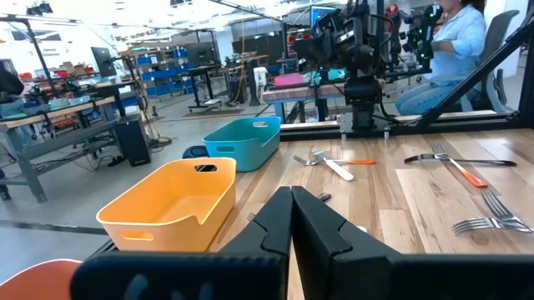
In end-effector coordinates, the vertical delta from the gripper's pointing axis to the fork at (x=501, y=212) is 14 centimetres down.
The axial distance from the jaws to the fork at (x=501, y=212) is 21 centimetres.
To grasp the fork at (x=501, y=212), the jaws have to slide right.
